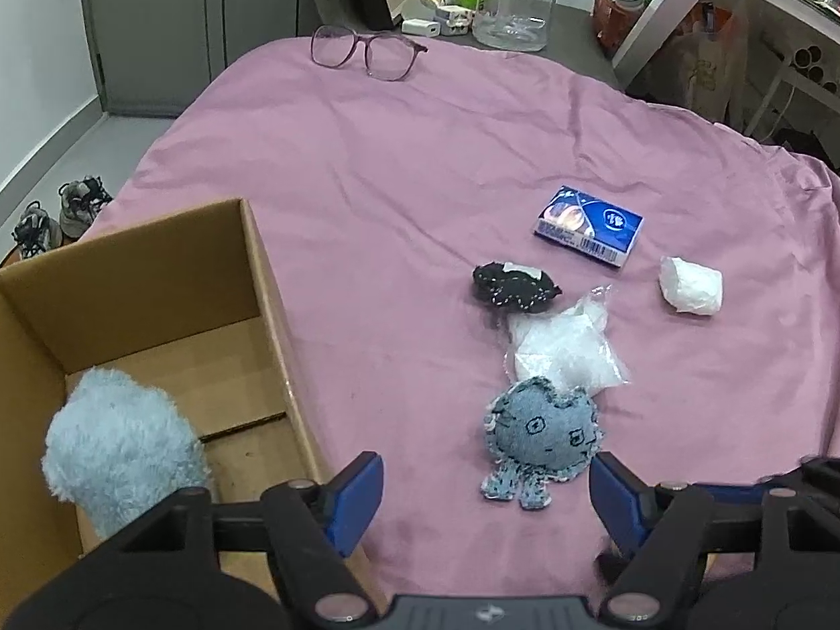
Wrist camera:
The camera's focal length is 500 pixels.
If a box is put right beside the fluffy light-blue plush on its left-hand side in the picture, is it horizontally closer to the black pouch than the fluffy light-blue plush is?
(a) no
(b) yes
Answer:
a
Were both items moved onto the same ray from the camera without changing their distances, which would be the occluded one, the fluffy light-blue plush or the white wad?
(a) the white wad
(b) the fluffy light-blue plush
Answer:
a
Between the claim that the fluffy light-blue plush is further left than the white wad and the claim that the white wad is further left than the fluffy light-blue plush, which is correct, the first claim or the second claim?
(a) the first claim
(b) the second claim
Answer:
a
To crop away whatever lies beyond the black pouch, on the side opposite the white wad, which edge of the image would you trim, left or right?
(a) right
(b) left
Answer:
b
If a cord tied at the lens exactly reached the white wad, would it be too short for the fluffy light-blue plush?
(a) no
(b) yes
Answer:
a
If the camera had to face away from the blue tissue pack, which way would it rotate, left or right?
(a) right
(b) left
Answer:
b
